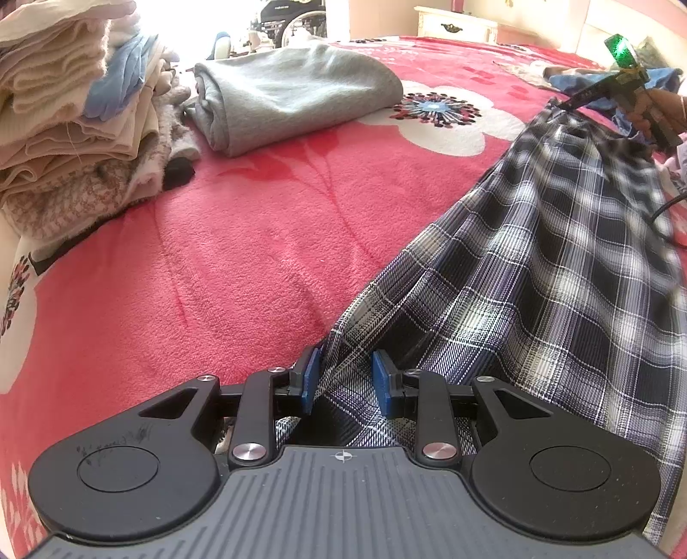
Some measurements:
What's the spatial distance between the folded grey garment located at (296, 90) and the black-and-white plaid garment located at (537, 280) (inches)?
12.7 inches

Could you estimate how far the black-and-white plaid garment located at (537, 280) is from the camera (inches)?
6.9 inches

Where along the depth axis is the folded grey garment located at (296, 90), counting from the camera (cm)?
32.8 centimeters

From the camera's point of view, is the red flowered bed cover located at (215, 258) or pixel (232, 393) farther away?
the red flowered bed cover located at (215, 258)

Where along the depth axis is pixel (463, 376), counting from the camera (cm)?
13.9 centimeters

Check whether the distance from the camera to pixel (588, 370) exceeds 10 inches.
no

